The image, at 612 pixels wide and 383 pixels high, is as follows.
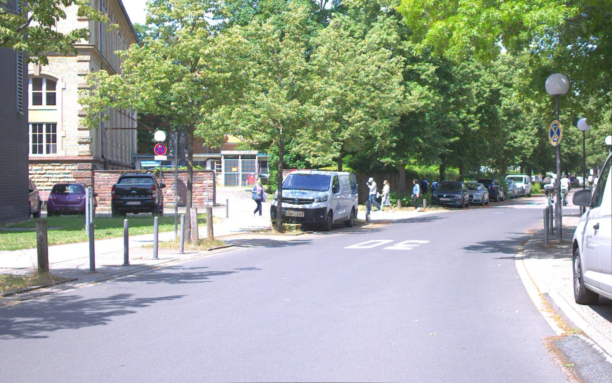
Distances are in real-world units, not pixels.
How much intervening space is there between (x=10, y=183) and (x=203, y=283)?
20905 mm

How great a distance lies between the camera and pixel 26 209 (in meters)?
38.3

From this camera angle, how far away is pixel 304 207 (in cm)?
3422

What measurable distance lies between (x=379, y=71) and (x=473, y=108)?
21835 millimetres

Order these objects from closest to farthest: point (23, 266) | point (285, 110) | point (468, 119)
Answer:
point (23, 266) → point (285, 110) → point (468, 119)

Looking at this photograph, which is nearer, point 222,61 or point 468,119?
point 222,61

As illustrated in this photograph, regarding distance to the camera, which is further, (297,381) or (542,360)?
(542,360)

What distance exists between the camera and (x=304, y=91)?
107ft

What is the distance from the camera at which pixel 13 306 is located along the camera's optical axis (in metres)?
13.0

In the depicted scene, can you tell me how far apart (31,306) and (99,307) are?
0.82 m

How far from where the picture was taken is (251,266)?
1926 centimetres

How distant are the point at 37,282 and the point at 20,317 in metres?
3.16

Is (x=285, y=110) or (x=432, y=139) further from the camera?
(x=432, y=139)

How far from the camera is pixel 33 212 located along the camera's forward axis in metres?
39.6

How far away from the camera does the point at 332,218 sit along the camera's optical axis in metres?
34.3

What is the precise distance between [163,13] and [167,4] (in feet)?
1.62

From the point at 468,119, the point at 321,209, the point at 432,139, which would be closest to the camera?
the point at 321,209

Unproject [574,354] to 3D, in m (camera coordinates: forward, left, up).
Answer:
(9.06, -2.25, -1.37)

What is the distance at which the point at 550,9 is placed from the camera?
1839 cm

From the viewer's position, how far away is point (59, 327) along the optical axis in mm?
11027

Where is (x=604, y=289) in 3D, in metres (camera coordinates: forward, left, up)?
(10.78, -2.96, -0.99)

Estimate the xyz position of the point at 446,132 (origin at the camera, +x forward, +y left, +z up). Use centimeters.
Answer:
(5806, -757, 289)

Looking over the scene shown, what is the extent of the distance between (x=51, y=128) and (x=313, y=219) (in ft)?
104
